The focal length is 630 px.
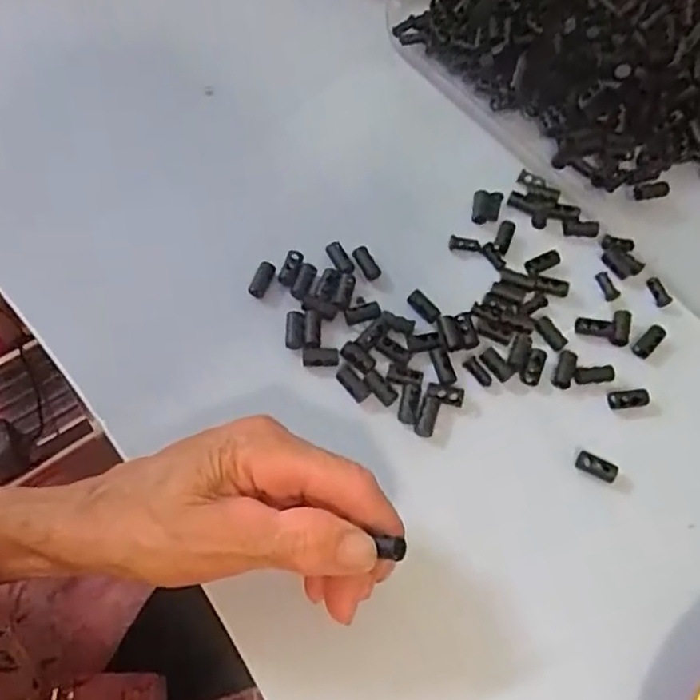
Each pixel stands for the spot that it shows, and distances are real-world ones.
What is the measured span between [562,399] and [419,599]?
0.12m

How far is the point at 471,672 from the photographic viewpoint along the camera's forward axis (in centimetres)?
26.7

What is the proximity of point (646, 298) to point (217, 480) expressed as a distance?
246 mm

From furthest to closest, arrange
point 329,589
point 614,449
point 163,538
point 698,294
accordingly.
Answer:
point 698,294
point 614,449
point 329,589
point 163,538

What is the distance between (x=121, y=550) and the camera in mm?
222

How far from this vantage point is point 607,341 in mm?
327

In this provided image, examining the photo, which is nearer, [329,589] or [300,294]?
[329,589]

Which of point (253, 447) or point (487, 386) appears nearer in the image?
point (253, 447)

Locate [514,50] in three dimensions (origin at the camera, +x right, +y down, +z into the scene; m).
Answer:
(0.098, -0.178, 0.377)

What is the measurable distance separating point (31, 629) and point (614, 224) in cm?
40.1

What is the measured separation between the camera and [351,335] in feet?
1.06

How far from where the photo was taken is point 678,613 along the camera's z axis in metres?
0.28

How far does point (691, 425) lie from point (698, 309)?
0.07 meters

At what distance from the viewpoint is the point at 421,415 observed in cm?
30.4

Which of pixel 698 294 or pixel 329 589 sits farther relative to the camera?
pixel 698 294

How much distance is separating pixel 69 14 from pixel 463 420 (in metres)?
0.49

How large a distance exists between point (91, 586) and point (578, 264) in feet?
1.14

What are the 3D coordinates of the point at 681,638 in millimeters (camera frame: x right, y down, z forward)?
(143, 125, 274)

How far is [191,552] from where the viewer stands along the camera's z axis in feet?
0.71

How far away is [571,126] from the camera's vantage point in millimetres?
370

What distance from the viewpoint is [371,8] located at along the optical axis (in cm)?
40.2

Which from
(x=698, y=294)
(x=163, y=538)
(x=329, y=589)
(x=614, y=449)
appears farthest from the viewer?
(x=698, y=294)

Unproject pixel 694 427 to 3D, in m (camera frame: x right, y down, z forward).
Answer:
(0.169, 0.038, 0.312)
